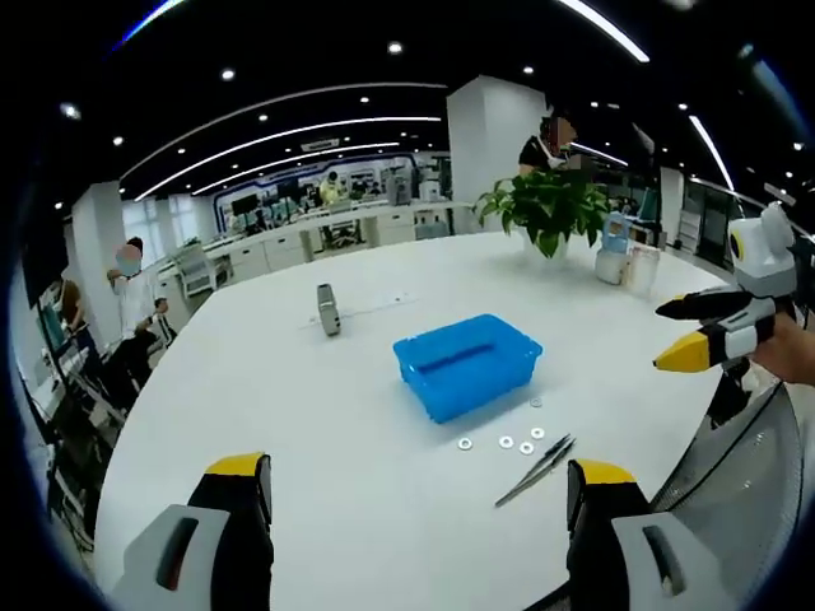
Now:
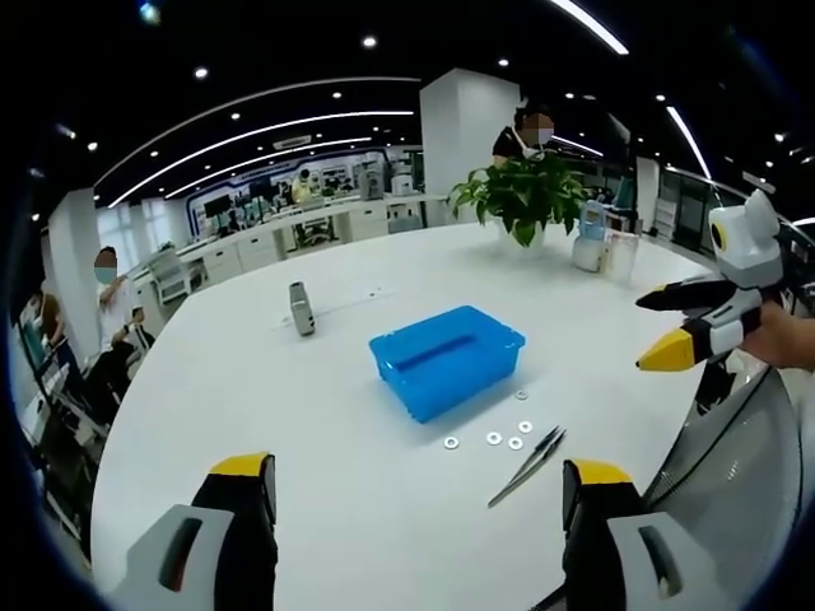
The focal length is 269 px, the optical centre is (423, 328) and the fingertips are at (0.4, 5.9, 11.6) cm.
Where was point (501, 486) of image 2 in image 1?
[509, 488]
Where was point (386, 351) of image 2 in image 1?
[409, 355]
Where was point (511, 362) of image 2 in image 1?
[528, 370]
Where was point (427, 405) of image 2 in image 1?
[445, 407]
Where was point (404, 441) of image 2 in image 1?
[421, 441]
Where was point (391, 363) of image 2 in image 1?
[413, 366]
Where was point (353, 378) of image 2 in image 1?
[375, 380]
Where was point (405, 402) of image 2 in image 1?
[425, 404]
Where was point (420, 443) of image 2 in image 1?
[437, 444]
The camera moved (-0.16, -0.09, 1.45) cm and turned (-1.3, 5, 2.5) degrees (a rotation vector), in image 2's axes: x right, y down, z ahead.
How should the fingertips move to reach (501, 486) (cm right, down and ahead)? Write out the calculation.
Match in image 1: (509, 488)
Lens distortion: too large to triangulate
Estimated depth ≈ 21.7 cm
Right of the camera ≈ 7.5 cm
Down from the camera ≈ 15.1 cm
From the fingertips = (right, down, depth) − fingertips = (7.5, 15.1, 21.7) − (0.4, 5.9, 11.6) = (7.1, 9.2, 10.1) cm
Would the fingertips close on that exact spot? no
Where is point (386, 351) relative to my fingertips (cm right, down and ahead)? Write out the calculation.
Match in image 1: (409, 355)
Lens distortion: small
Without the rotation = (409, 355) rotated by (1.3, -5, -2.5) degrees = (386, 350)
Parallax in y = 350 − 351 = -1 px, too small to triangulate
Estimated depth ≈ 35.4 cm
Right of the camera = (x − centre x) × depth ÷ focal length = (386 − 423) × 35.4 ÷ 269 = -4.9 cm
Down from the camera = (y − centre y) × depth ÷ focal length = (351 − 328) × 35.4 ÷ 269 = 3.0 cm
From the fingertips = (right, down, depth) − fingertips = (-4.9, 3.0, 35.4) − (0.4, 5.9, 11.6) = (-5.3, -2.9, 23.8) cm
Would the fingertips close on that exact spot? no
